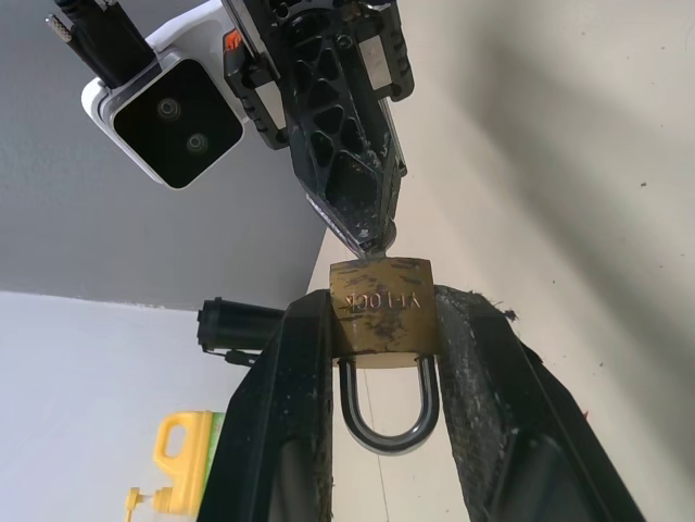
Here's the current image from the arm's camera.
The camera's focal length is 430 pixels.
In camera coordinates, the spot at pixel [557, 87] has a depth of 8.5 inches.
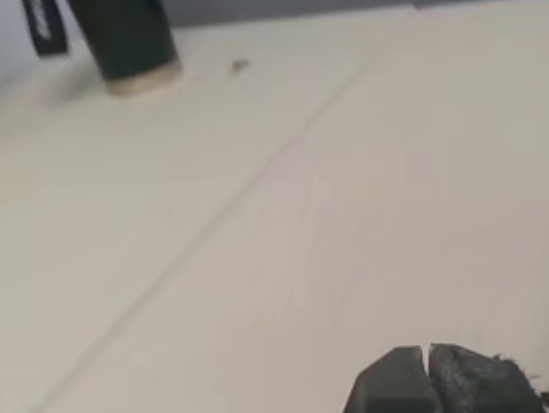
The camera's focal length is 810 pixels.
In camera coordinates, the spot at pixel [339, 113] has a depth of 20.6 inches.
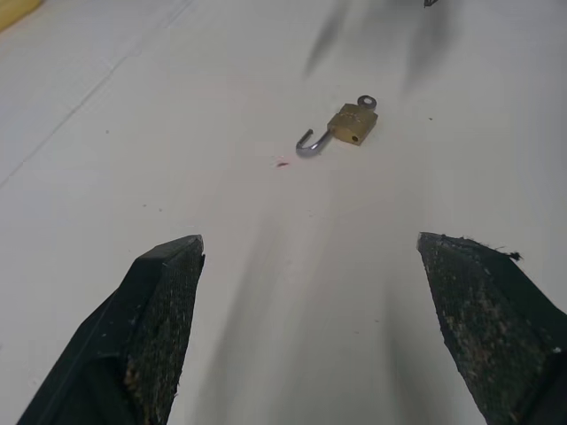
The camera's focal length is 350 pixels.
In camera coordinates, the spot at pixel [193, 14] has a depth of 15.7 inches.
